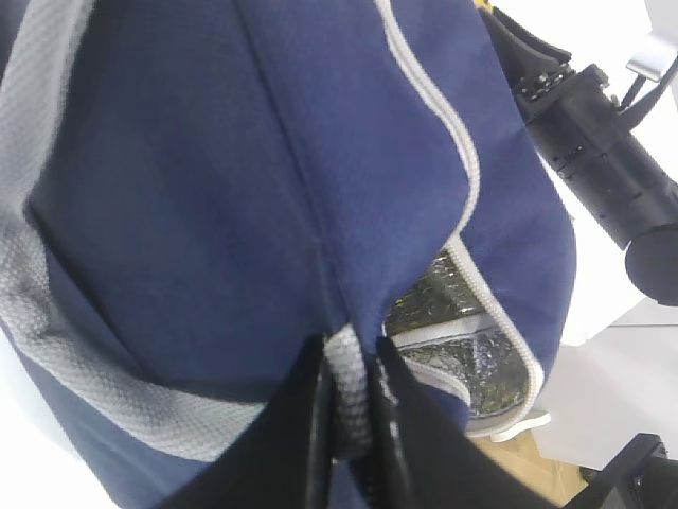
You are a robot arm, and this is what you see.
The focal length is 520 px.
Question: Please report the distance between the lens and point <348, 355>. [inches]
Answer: 4.1 inches

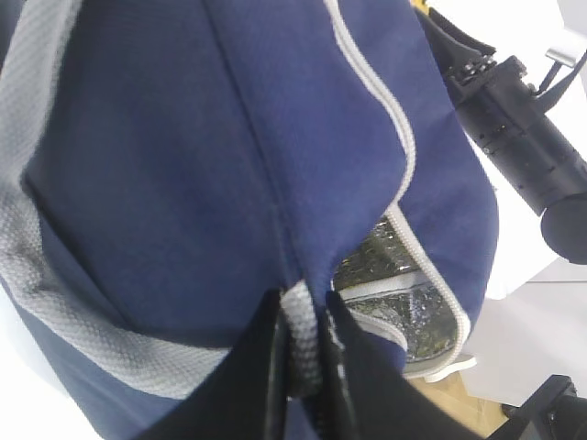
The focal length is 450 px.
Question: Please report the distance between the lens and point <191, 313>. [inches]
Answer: 5.2 inches

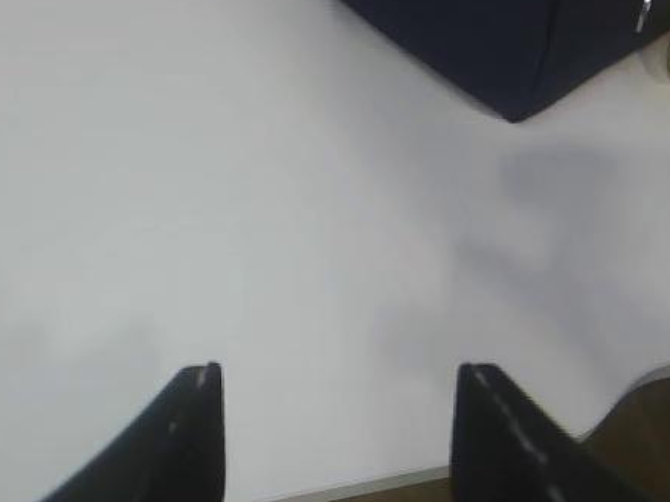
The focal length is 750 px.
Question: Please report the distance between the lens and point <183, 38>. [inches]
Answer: 15.1 inches

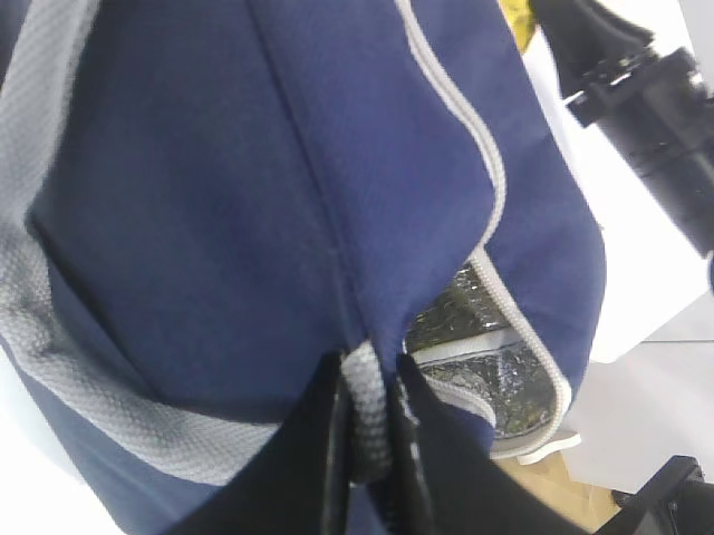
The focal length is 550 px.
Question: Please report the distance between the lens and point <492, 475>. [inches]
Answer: 2.9 inches

